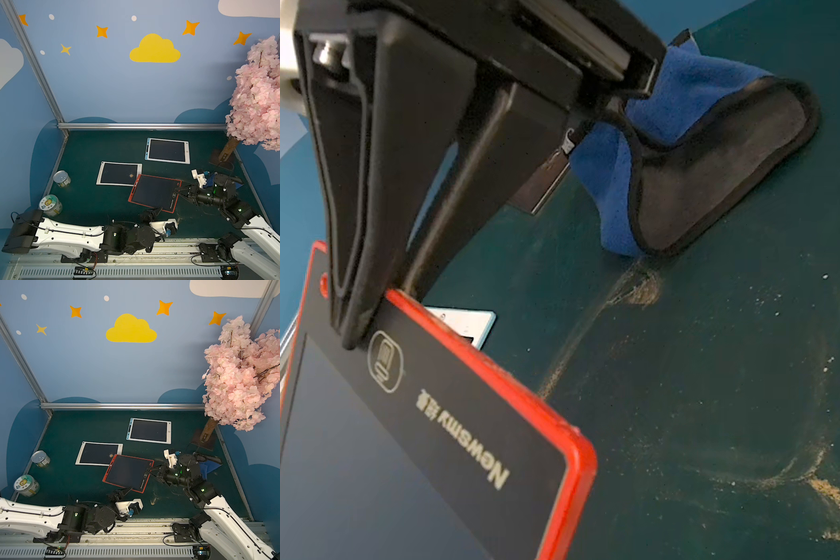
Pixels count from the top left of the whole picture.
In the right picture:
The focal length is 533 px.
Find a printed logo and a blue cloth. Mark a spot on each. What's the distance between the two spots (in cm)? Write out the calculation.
Printed logo: pixel (384, 360), depth ~ 13.4 cm
Blue cloth: pixel (694, 170), depth ~ 39.6 cm
Offset across the image ~ 18.9 cm
Depth offset = 39.6 - 13.4 = 26.2 cm
Straight-line distance = sqrt(offset across the image**2 + depth offset**2) = sqrt(18.9**2 + 26.2**2) = 32.3 cm
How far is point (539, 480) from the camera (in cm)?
8.8
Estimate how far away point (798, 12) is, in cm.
43.9
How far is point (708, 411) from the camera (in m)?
0.32
